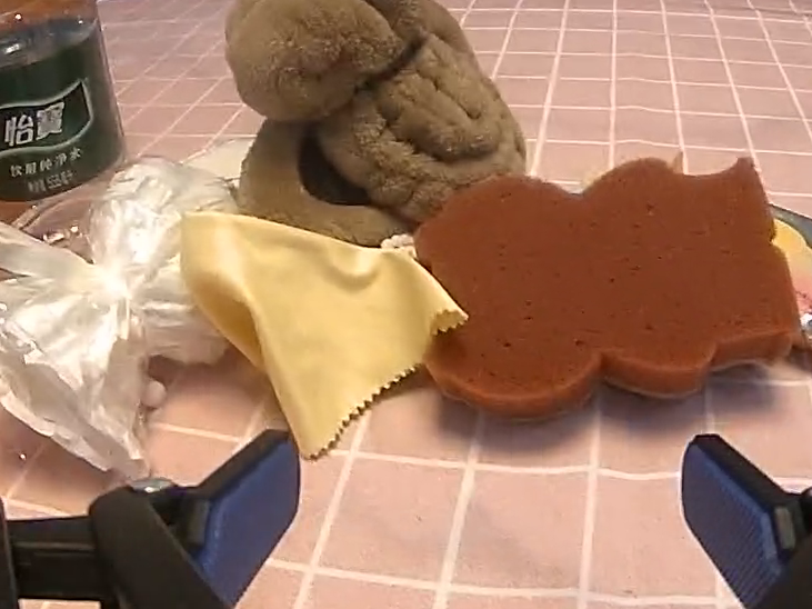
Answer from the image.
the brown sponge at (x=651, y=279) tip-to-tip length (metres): 0.10
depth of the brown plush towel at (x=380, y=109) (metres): 0.28
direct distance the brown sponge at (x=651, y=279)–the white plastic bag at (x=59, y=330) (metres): 0.18
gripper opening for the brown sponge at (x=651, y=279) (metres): 0.07
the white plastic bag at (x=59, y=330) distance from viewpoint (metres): 0.23
